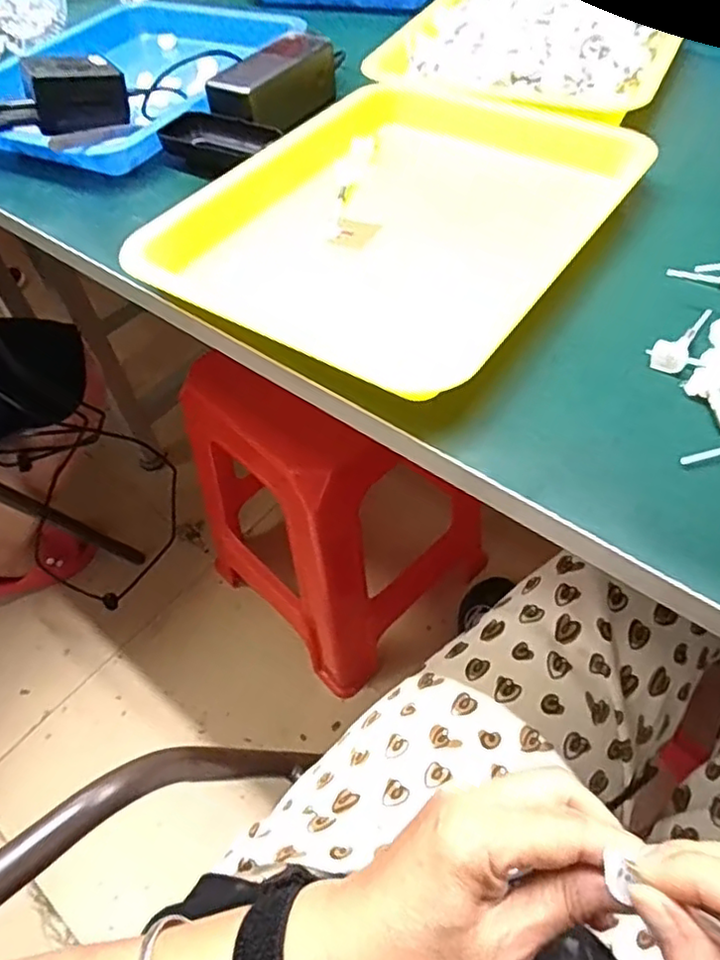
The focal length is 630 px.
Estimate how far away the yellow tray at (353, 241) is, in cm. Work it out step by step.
Edge pixels: (127, 238), (593, 234)
True span: about 33.6 cm
Span in the image = sqrt((593 - 127)^2 + (238 - 234)^2) = 466 px
Depth = focal length * true span / span in the image = 630 * 33.6 / 466 = 45.4 cm
